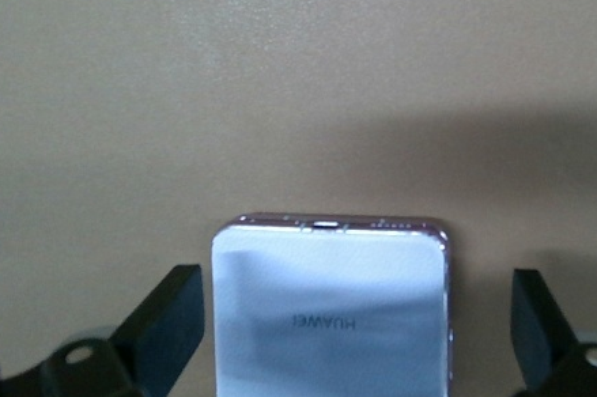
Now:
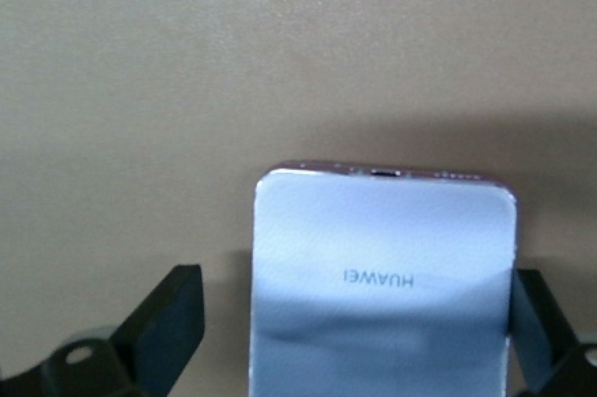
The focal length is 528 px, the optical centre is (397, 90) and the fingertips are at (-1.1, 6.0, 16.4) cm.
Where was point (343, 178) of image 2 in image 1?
[287, 232]
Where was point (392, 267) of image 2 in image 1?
[335, 311]
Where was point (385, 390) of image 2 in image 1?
out of view
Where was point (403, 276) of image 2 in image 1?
[345, 319]
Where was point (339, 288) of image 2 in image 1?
[289, 332]
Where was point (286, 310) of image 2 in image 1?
[245, 353]
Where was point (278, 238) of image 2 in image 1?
[233, 288]
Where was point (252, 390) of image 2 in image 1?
out of view
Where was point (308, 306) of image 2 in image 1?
[263, 349]
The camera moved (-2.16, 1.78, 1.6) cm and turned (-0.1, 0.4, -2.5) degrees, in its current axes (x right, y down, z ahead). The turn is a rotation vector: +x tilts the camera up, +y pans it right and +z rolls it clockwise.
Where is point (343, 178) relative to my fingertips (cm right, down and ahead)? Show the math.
Same point in image 1: (287, 232)
Lens distortion: small
Without the rotation = (287, 232) rotated by (0.1, -0.4, 2.5) degrees = (277, 226)
Shift in x = 277 - 343 = -66 px
Pixels from centre = 277 - 397 = -120 px
Depth = (focal length · move right - pixels from centre · move ahead) / shift = (528 · (-2.16) - (-120) · 1.6) / (-66) = (-1140.48 - (-192)) / (-66) = -948.48 / (-66) = 14.4 cm
Right of the camera = (x - centre x) · depth / focal length = (343 - 397) · 14.4 / 528 = -1.5 cm
Down from the camera = (y - centre y) · depth / focal length = (178 - 90) · 14.4 / 528 = 2.4 cm
From the fingertips = (right, down, depth) - fingertips = (-1.5, 2.4, 14.4) - (-1.1, 6.0, 16.4) = (-0.4, -3.6, -2.0) cm
Between the fingers? no
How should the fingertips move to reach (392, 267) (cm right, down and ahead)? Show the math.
Same point in image 1: (335, 311)
Lens distortion: small
Without the rotation = (335, 311) rotated by (0.1, -0.4, 2.5) degrees = (322, 307)
Shift in x = 322 - 392 = -70 px
Pixels from centre = 322 - 397 = -75 px
Depth = (focal length · move right - pixels from centre · move ahead) / shift = (528 · (-2.16) - (-75) · 1.6) / (-70) = (-1140.48 - (-120)) / (-70) = -1020.48 / (-70) = 14.6 cm
Right of the camera = (x - centre x) · depth / focal length = (392 - 397) · 14.6 / 528 = -0.1 cm
Down from the camera = (y - centre y) · depth / focal length = (267 - 90) · 14.6 / 528 = 4.9 cm
From the fingertips = (right, down, depth) - fingertips = (-0.1, 4.9, 14.6) - (-1.1, 6.0, 16.4) = (1.0, -1.1, -1.8) cm
Between the fingers? maybe
